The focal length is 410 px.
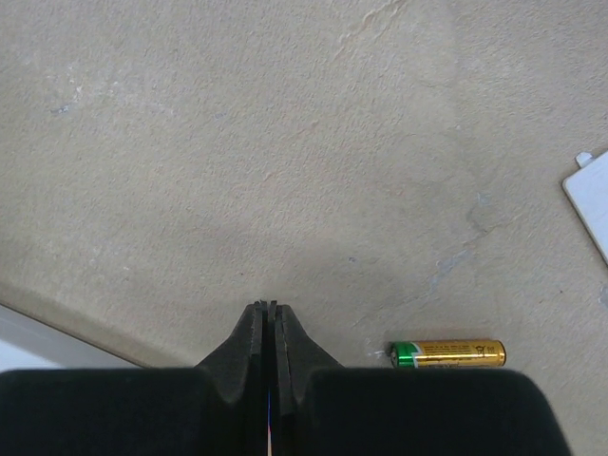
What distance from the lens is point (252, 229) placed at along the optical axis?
0.501 feet

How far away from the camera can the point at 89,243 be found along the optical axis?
147mm

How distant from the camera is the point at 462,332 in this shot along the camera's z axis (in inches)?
6.65

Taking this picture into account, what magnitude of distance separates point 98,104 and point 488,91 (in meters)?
0.138

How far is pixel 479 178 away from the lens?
0.517ft

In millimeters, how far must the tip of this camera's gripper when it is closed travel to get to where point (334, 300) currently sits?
28

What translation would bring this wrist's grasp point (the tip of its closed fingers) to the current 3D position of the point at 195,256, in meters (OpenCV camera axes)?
(-0.029, -0.018, 0.005)

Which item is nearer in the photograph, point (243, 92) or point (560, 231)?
point (243, 92)

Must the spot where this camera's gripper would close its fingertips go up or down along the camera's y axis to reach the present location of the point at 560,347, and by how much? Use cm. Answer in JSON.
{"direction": "down", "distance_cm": 2.1}

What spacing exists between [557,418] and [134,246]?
143 millimetres

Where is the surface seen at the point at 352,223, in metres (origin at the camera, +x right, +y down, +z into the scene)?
(0.018, -0.002, 0.156)

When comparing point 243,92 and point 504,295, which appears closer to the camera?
point 243,92

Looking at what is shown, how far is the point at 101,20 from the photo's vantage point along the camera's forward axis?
0.440 feet

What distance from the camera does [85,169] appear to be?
142 mm

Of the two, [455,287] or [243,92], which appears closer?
[243,92]

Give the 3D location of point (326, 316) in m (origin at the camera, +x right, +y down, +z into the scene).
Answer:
(0.008, 0.035, 0.162)

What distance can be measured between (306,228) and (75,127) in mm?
90

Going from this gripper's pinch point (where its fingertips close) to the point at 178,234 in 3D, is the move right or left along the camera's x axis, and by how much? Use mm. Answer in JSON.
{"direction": "left", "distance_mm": 35}

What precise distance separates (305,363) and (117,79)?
115mm

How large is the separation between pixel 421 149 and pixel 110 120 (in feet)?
0.365

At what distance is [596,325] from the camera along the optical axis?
174 mm

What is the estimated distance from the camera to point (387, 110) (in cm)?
14.9

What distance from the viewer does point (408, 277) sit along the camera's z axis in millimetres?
162

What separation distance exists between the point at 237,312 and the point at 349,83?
9.4 centimetres

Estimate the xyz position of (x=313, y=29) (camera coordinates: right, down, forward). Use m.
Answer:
(0.003, -0.068, 0.142)
